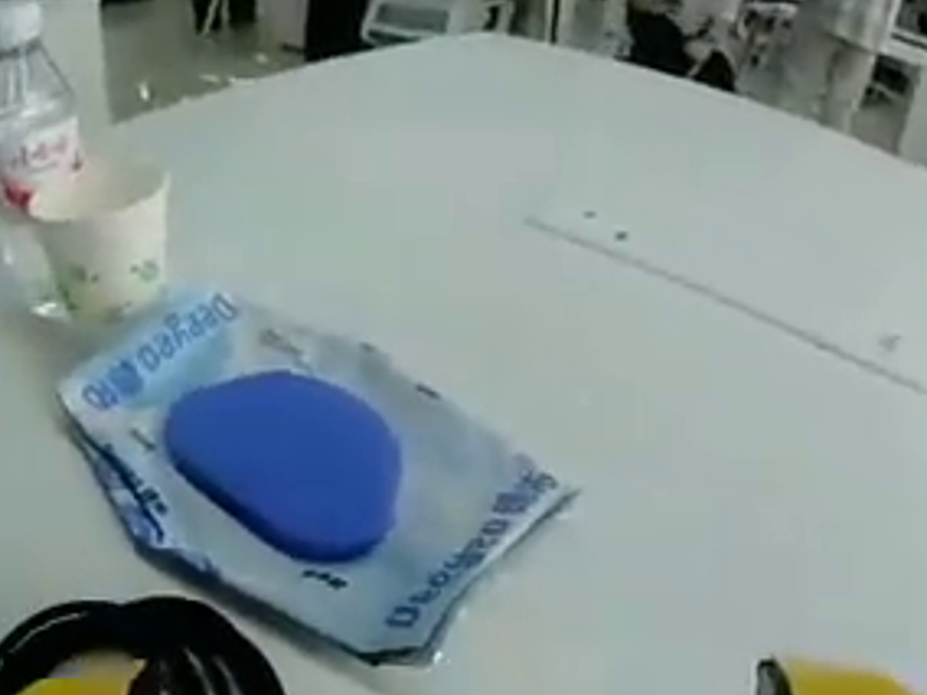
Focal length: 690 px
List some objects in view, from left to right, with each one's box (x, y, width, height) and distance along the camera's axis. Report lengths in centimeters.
1. paper cup: [29, 163, 141, 160]; 28.1 cm
2. blue white wipes package: [59, 290, 515, 372]; 26.2 cm
3. blue oval object: [163, 372, 238, 192]; 26.6 cm

